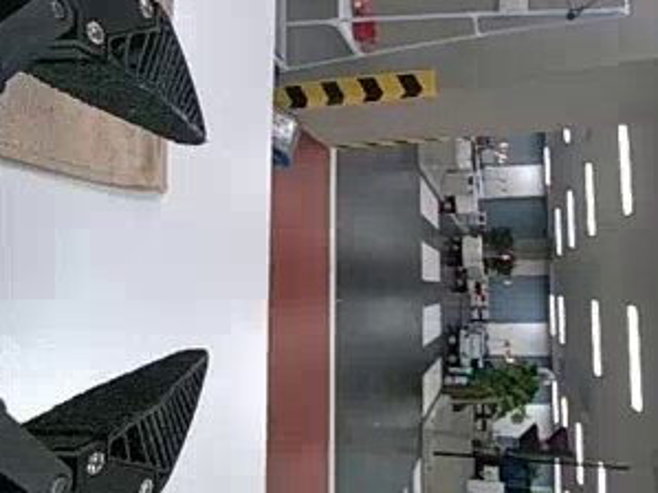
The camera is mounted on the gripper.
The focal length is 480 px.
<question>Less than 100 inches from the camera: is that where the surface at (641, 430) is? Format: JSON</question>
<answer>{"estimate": false}</answer>
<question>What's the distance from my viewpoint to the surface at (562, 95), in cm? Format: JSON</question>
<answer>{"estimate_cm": 215.4}</answer>
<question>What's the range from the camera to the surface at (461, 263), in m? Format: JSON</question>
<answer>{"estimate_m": 10.797}</answer>
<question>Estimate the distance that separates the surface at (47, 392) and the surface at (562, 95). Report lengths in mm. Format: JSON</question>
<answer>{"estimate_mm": 2389}</answer>
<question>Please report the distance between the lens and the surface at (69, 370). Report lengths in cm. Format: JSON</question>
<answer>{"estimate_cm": 32.1}</answer>
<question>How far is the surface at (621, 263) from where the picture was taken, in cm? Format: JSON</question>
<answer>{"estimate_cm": 602.2}</answer>
